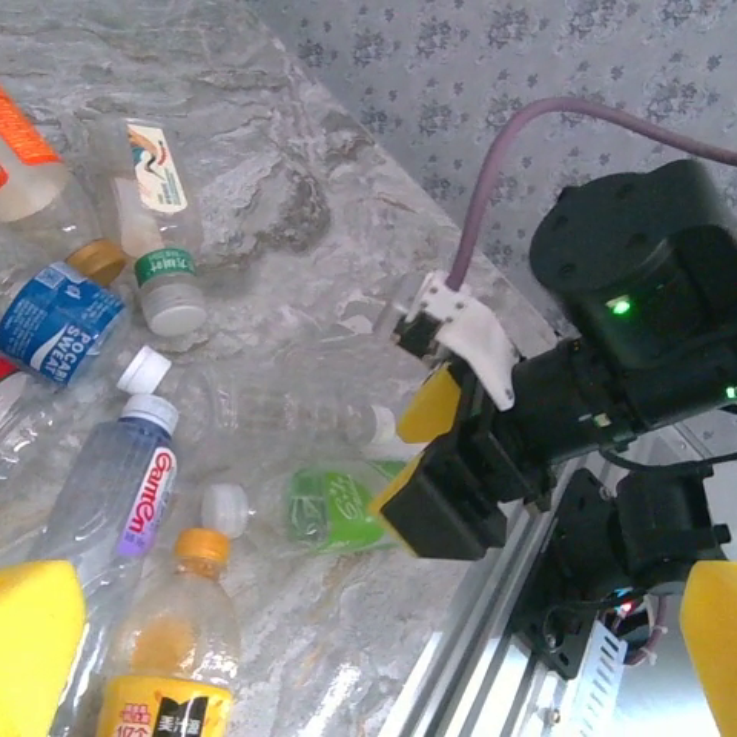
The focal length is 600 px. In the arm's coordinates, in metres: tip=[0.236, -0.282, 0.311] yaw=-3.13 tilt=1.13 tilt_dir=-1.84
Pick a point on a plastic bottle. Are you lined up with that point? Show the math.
Plastic bottle: pixel (172, 660)
Spot straight below the gripper: (96, 719)
Error right in the picture ≈ 0.025 m
Error up in the picture ≈ 0.025 m
Picture right, in the arm's axes = (cos(yaw), sin(yaw)) = (cos(-3.13), sin(-3.13)) = (-1.000, -0.012)
Picture up, in the arm's axes = (-sin(yaw), cos(yaw)) = (0.012, -1.000)
Move = error right × picture right + error up × picture up = 0.025 × (-1.000, -0.012) + 0.025 × (0.012, -1.000) = (-0.025, -0.025) m
Goal = tip + move = (0.236, -0.282) + (-0.025, -0.025) = (0.211, -0.307) m
Length of the move = √((-0.025)² + (-0.025)²) = 0.035 m
Lined up (within 0.02 m)? 0.035 ≥ 0.02, so no
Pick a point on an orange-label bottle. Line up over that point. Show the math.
Orange-label bottle: pixel (142, 707)
Spot straight below the gripper: (96, 719)
Error right in the picture ≈ 0.015 m
Error up in the picture ≈ 0.005 m
Picture right, in the arm's axes = (cos(yaw), sin(yaw)) = (cos(-3.13), sin(-3.13)) = (-1.000, -0.012)
Picture up, in the arm's axes = (-sin(yaw), cos(yaw)) = (0.012, -1.000)
Move = error right × picture right + error up × picture up = 0.015 × (-1.000, -0.012) + 0.005 × (0.012, -1.000) = (-0.015, -0.005) m
Goal = tip + move = (0.236, -0.282) + (-0.015, -0.005) = (0.221, -0.287) m
Length of the move = √((-0.015)² + (-0.005)²) = 0.016 m
Lined up before moving (within 0.02 m)? 0.016 < 0.02, so yes
